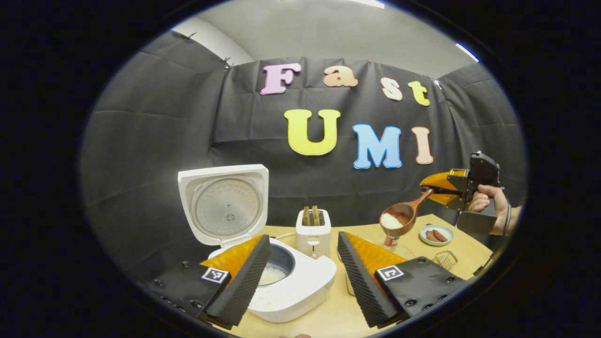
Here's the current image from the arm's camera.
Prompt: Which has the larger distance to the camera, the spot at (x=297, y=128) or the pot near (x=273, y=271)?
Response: That's the spot at (x=297, y=128).

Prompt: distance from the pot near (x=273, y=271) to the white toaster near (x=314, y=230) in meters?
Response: Looks like 0.238 m.

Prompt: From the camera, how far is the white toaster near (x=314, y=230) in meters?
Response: Maybe 0.524 m.

